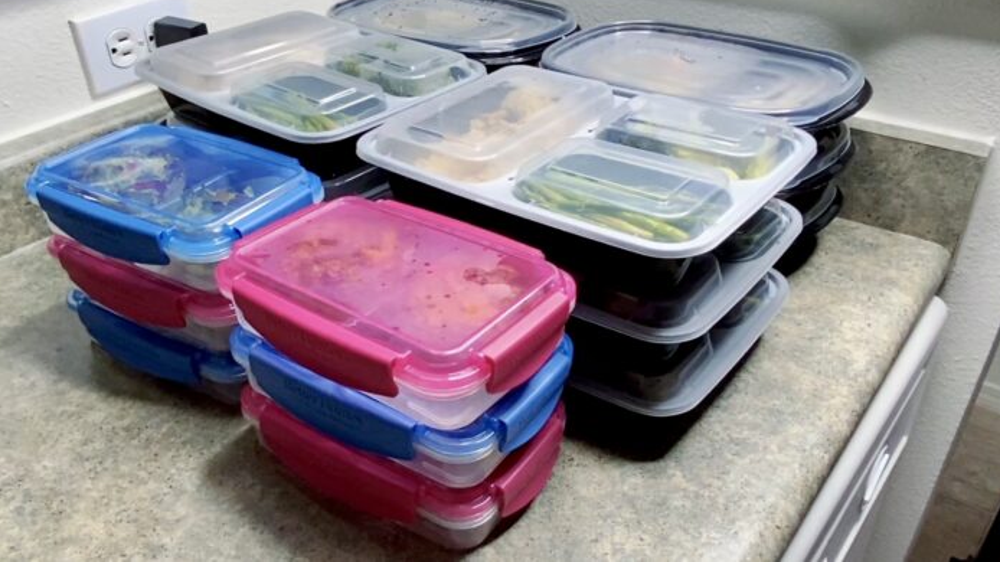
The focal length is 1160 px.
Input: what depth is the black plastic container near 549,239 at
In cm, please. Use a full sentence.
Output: Measured from the camera, the black plastic container near 549,239 is 67.4 centimetres away.
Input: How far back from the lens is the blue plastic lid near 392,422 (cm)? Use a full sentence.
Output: The range from the camera to the blue plastic lid near 392,422 is 59.2 centimetres.
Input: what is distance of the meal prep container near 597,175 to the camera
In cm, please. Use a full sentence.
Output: The depth at the meal prep container near 597,175 is 67.9 centimetres.
